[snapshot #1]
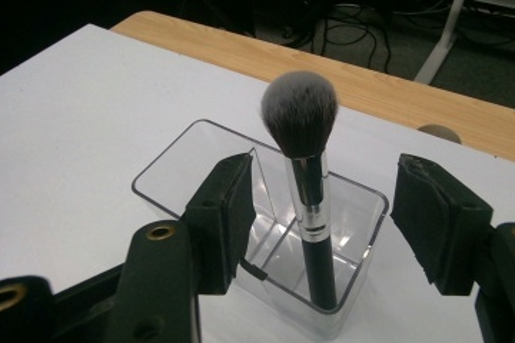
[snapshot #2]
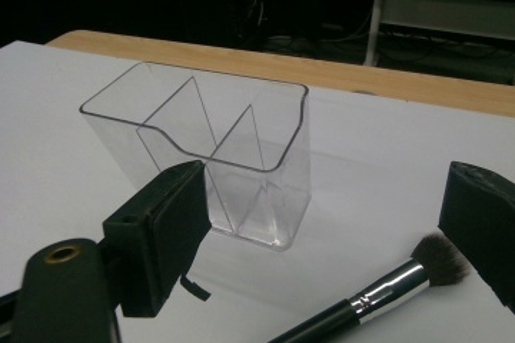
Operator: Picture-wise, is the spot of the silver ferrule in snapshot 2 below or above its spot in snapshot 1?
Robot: below
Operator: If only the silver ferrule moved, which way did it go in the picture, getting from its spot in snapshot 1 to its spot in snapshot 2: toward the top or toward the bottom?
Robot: toward the bottom
